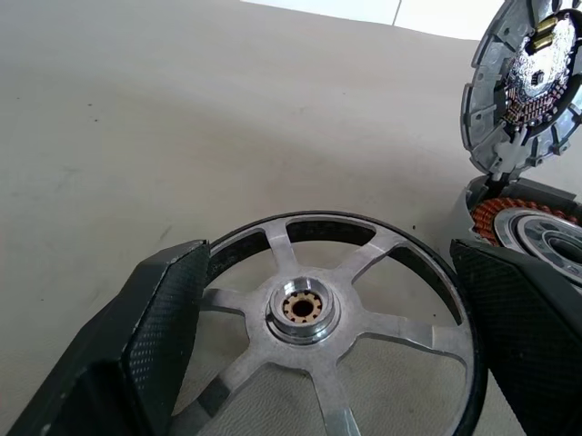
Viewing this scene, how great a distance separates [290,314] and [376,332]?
21 millimetres

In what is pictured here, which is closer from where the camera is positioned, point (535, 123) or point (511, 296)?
point (511, 296)

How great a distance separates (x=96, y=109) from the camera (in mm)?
213

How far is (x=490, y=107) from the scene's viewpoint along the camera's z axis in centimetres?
15.5

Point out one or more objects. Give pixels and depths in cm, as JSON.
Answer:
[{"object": "spoked rotor", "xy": [332, 313], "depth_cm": 8.7}]

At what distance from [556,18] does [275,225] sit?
0.484ft

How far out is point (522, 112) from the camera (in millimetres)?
166

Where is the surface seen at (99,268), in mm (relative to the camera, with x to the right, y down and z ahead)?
(-69, 17, 128)

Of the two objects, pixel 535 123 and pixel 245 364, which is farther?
pixel 535 123

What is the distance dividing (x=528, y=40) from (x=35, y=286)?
0.210 m

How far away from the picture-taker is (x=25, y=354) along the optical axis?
0.102 metres

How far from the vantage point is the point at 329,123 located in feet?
0.835

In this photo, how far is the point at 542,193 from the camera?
17.5cm

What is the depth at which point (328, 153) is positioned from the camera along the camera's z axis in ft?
0.724

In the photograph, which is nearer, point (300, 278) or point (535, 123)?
point (300, 278)

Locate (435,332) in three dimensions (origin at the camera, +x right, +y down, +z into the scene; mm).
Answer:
(33, 26, 84)

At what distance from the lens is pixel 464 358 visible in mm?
78

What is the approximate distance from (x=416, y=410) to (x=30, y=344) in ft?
0.373
